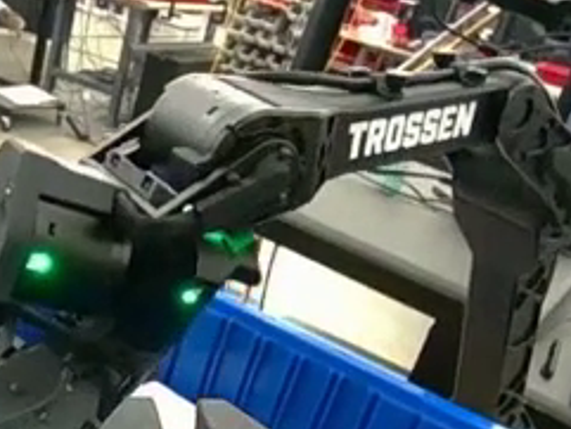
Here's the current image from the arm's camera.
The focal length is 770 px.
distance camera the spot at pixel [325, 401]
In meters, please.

0.594 m.

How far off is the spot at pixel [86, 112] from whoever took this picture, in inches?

184.2 in.

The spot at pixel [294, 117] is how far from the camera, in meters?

0.358 m.

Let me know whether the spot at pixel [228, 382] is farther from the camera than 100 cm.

No.

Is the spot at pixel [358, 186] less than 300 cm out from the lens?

Yes.

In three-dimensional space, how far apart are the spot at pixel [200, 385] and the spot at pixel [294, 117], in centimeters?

33.7 cm.

